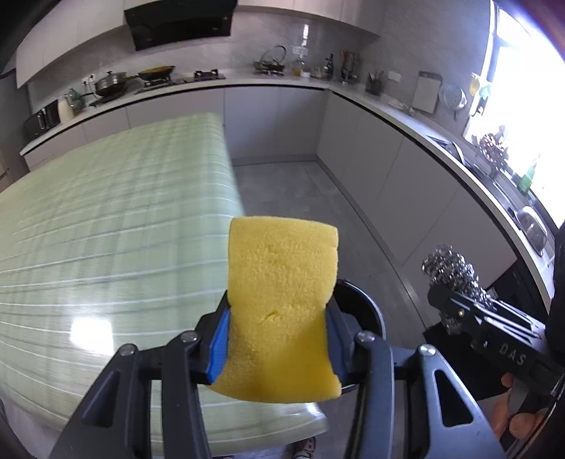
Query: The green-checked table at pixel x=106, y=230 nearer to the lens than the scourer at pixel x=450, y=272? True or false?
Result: False.
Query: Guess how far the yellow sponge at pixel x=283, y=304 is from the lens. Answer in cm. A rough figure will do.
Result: About 10 centimetres from the camera.
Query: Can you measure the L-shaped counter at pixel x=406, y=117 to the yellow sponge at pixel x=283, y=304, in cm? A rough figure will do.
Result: ~157 centimetres
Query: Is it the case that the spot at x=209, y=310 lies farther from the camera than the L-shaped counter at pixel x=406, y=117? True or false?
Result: False.
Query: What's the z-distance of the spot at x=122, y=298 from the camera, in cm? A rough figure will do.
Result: Close to 17 centimetres.
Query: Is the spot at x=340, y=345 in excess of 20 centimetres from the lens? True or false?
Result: False.
